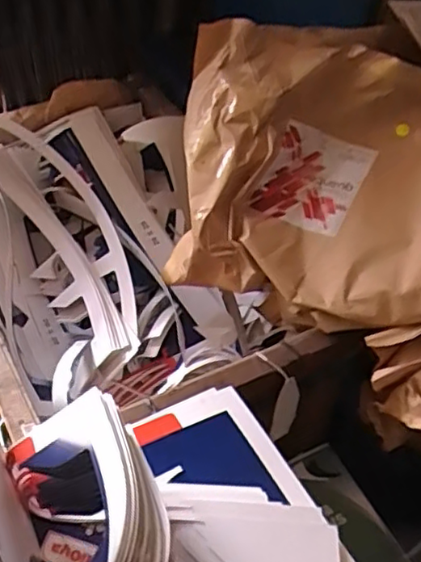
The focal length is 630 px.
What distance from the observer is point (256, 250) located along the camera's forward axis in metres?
0.944

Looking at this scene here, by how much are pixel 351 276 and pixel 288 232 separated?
4.94 inches

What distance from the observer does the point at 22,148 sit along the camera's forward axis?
1289 millimetres

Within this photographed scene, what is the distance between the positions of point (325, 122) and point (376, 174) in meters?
0.105

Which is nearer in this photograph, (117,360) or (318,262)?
(318,262)

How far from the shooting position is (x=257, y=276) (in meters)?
0.973

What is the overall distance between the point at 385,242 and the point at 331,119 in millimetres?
198

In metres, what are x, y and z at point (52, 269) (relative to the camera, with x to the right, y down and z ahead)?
(-0.313, -0.023, 1.226)

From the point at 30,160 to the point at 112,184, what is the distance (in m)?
0.180

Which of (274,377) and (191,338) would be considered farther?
(191,338)

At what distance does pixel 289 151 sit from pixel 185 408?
41.3 cm

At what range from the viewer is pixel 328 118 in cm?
95.0

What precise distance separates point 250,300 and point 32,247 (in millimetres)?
477

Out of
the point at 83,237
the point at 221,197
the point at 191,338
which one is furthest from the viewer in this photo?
the point at 83,237

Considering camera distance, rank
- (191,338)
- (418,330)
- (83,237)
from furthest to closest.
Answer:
(83,237) → (191,338) → (418,330)

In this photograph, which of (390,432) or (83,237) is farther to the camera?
(83,237)

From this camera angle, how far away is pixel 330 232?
940mm

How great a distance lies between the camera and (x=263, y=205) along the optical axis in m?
0.971

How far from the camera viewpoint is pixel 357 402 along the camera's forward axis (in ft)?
3.552

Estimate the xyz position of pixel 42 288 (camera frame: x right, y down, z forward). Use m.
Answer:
(-0.336, 0.015, 1.236)

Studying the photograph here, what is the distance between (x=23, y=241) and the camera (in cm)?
130.6

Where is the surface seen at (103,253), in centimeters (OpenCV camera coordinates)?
(-20.3, -5.1, 118.9)

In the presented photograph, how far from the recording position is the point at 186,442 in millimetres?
762
